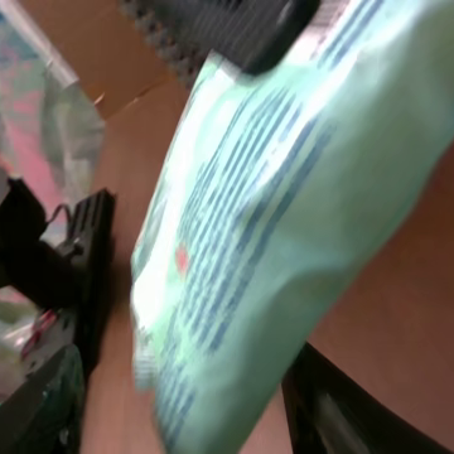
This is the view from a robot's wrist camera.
Operator: Which way and how far, horizontally and vertically, to line the fingers up with the pale green packet?
(1) right by 0.7in; up by 2.3in (2) right by 0.7in; down by 2.3in
Robot: 1
Operator: Camera distance of the pale green packet?
(1) 1.0in (2) 0.5in (3) 0.2in (4) 2.0in
Robot: 4
